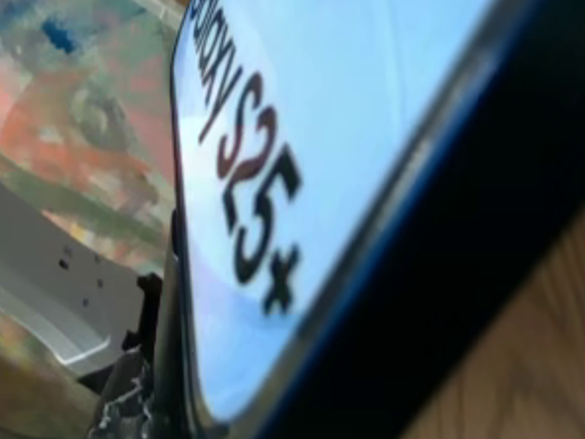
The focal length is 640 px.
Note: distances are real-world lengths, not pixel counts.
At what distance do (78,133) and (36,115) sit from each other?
2.97 inches

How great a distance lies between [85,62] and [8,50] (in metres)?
0.123

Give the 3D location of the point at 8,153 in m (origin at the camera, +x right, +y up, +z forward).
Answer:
(-0.498, 0.114, 1.059)

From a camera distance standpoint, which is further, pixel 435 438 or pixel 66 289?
pixel 435 438

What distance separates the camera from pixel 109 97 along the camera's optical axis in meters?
0.980

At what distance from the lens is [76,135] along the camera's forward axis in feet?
3.384

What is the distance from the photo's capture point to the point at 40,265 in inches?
14.64

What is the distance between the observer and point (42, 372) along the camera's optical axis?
1.536 m

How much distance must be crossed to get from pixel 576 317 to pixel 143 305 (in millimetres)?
249

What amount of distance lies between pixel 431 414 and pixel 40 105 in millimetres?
805

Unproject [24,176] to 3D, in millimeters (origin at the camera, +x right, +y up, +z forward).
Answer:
(-484, 74, 1097)

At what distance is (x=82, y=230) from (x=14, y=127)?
25.5 cm

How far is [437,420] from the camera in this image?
417mm

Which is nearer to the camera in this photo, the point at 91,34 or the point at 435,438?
the point at 435,438

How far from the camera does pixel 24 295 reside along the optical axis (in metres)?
0.370

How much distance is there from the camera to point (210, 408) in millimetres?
67

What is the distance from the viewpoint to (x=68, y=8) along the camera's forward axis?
2.836 ft

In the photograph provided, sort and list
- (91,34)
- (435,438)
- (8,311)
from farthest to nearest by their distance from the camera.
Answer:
(91,34), (435,438), (8,311)

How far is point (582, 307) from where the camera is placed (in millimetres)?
382

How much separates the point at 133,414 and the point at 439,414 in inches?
14.62

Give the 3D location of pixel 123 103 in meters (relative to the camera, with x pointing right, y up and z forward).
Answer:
(-0.269, 0.184, 0.989)

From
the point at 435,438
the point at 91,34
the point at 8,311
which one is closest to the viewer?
the point at 8,311

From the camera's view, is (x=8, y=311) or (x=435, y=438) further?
(x=435, y=438)
